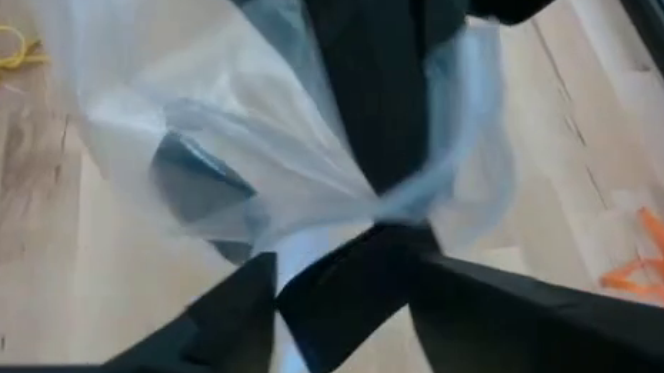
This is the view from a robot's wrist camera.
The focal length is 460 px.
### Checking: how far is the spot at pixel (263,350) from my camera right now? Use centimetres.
8.5 cm.

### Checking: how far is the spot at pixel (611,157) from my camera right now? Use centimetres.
35.4 cm.

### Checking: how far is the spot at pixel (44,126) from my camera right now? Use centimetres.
27.0 cm.

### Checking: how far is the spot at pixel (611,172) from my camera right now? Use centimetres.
34.8 cm.

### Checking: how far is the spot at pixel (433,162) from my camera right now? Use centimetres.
9.2 cm.

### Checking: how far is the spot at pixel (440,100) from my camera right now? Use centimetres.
9.4 cm.

